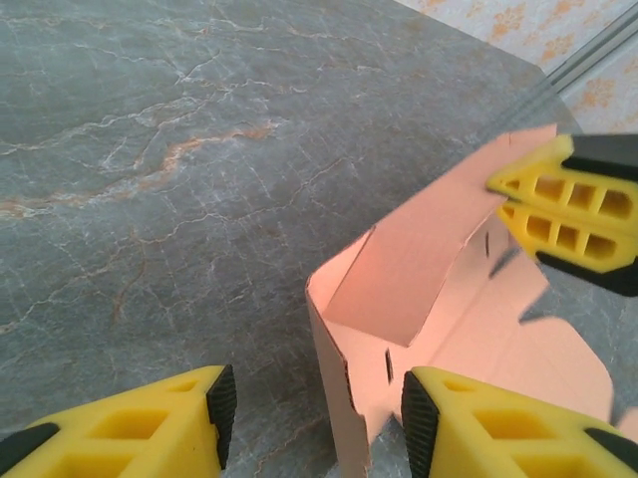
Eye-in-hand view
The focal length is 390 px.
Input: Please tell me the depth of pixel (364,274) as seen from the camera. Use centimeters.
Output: 14.0cm from the camera.
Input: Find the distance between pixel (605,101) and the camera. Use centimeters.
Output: Depth: 65.0cm.
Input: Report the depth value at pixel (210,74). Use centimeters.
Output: It's 25.3cm away.
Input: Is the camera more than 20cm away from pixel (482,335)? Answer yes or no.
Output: yes
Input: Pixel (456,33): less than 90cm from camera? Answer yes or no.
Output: yes
